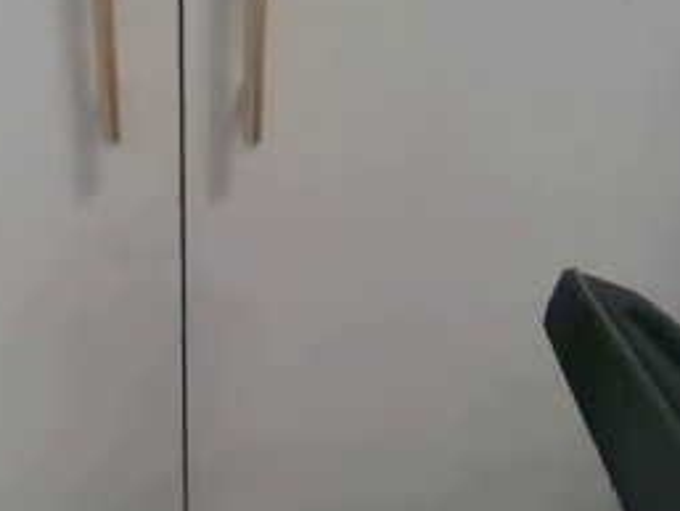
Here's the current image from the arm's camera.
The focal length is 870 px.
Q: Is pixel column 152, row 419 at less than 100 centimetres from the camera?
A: Yes
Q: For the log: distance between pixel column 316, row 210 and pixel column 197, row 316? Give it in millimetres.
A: 110 millimetres
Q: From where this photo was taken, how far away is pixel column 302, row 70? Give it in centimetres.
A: 51.8 centimetres
